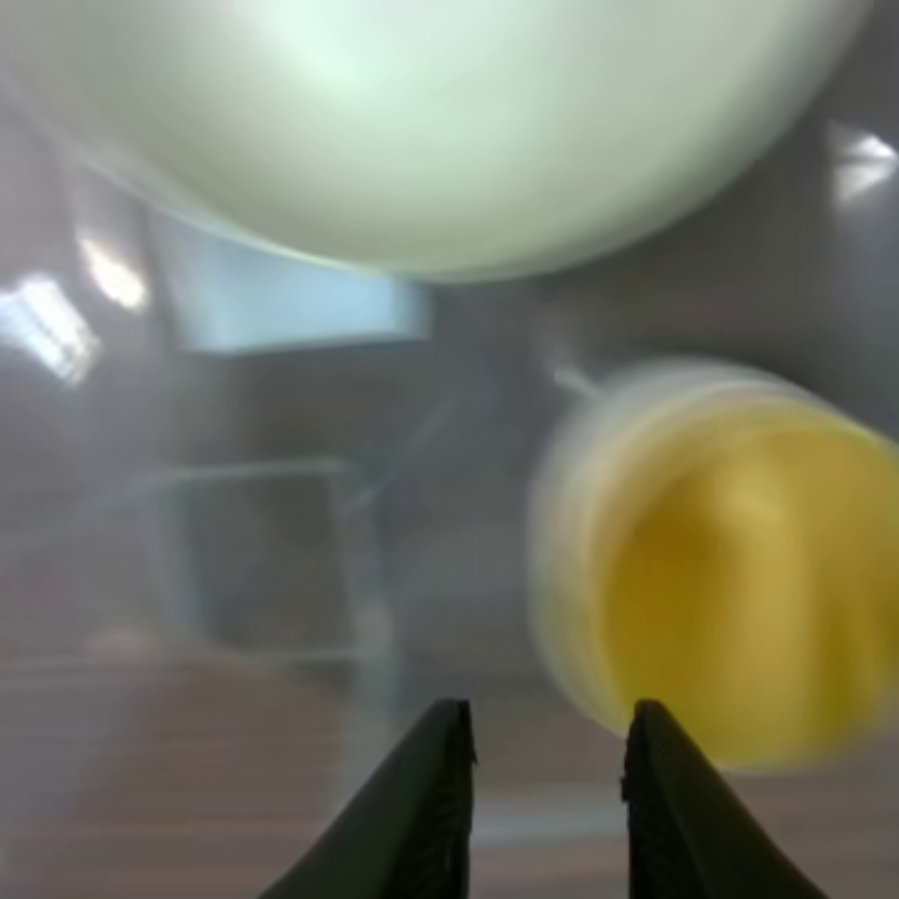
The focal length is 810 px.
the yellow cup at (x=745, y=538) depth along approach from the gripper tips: 6.1 cm
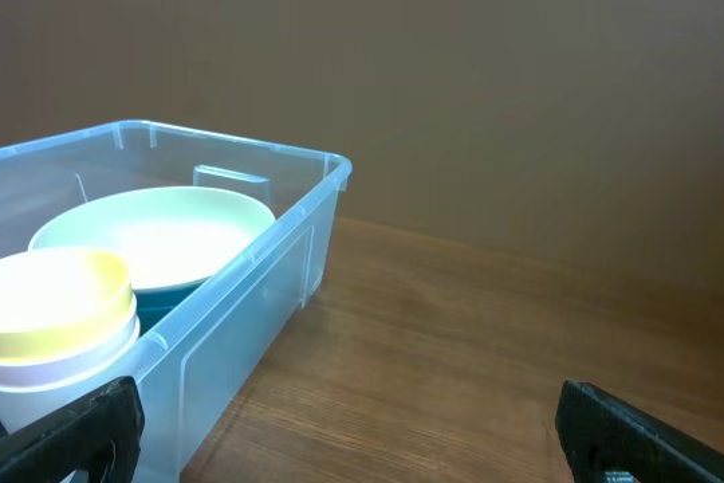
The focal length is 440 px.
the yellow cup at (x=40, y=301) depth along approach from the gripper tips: 10.2 cm
